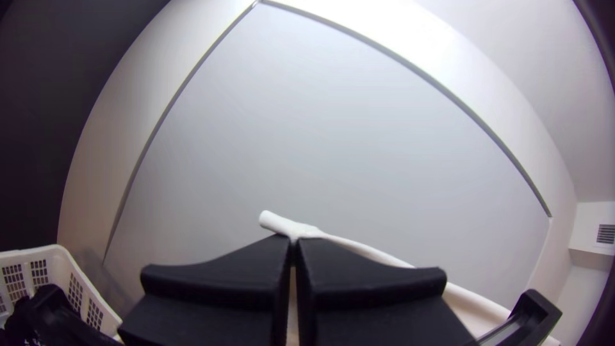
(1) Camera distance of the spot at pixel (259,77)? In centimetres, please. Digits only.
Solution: 54.5
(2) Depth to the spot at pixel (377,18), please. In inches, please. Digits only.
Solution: 21.4
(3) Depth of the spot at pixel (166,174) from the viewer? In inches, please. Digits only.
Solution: 21.3
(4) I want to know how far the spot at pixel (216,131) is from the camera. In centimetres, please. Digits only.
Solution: 53.9
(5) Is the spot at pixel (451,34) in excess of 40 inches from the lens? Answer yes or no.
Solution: no
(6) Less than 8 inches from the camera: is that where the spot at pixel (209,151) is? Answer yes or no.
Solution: no
